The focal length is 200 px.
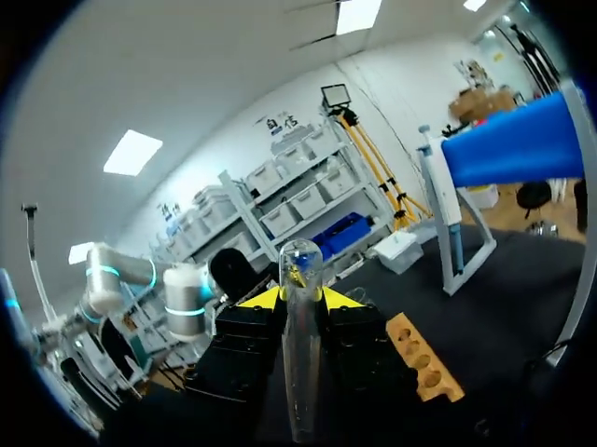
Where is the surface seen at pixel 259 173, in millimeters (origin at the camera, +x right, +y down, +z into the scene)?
(-401, -417, 1799)

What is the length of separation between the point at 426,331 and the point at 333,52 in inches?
119.74

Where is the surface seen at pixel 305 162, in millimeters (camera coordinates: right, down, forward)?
(30, -526, 1822)

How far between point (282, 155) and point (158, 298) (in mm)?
2688

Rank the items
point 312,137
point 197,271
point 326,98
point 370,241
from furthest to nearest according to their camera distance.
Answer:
1. point 370,241
2. point 312,137
3. point 326,98
4. point 197,271

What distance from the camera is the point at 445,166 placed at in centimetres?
20.7

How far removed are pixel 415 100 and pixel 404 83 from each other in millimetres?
322

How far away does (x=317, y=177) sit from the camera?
174.2cm

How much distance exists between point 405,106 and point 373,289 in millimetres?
2749

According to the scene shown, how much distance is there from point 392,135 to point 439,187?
2.458 metres

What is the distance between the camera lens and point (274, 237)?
74.50 inches

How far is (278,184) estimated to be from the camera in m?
1.806

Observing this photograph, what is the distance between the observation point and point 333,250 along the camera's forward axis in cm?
176.8

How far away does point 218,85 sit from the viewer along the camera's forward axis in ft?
5.349

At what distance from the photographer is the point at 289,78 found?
219.4cm

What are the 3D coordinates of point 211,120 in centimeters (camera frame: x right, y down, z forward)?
(-117.8, -125.9, 212.8)

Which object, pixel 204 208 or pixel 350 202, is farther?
pixel 350 202

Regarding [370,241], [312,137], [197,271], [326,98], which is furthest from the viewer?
[370,241]

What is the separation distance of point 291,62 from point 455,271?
261.3cm

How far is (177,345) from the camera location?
219.5cm

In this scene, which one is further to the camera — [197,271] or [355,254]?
[355,254]

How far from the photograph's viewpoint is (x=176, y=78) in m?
1.171

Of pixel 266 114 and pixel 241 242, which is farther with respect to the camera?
pixel 266 114
